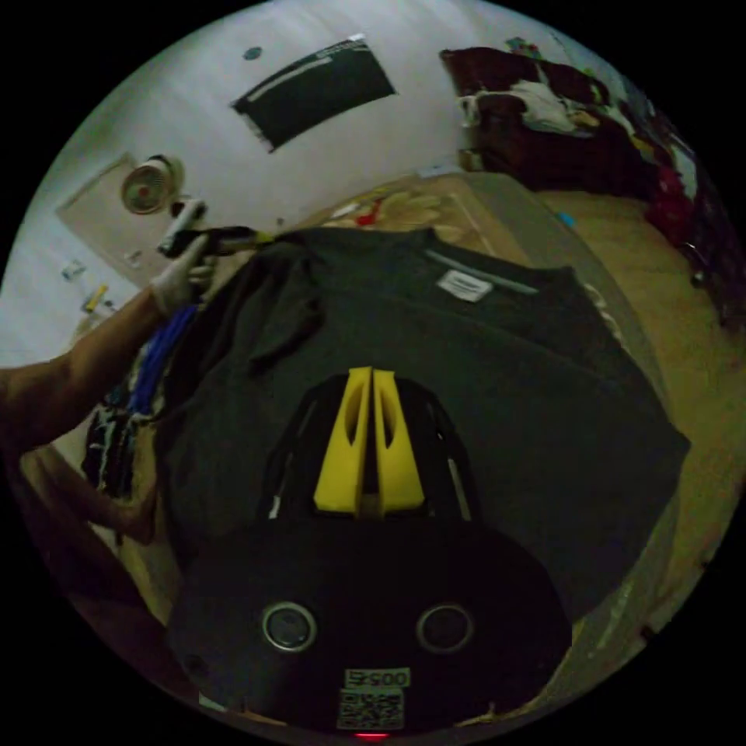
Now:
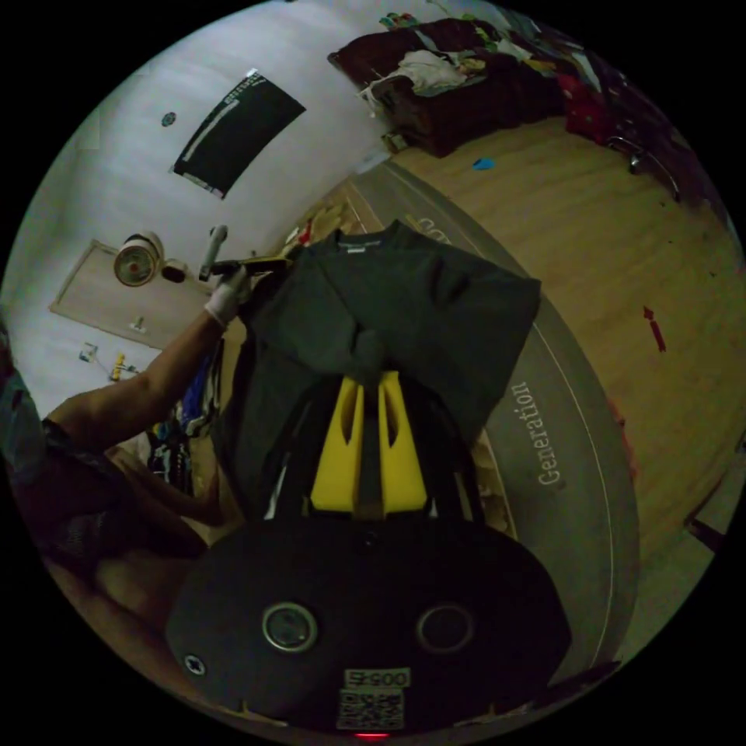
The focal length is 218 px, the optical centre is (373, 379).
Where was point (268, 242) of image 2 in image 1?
[302, 213]
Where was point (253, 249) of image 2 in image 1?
[281, 217]
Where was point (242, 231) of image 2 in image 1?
[278, 194]
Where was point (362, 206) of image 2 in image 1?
[479, 199]
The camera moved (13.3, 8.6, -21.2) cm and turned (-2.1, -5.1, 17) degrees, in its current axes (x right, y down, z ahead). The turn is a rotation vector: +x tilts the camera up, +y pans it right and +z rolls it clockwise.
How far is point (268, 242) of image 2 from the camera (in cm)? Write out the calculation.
Same point in image 1: (302, 213)
Lens distortion: too large to triangulate
Depth ≈ 191.8 cm
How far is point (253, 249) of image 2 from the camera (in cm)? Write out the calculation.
Same point in image 1: (281, 217)
Lens distortion: too large to triangulate
Depth ≈ 192.6 cm
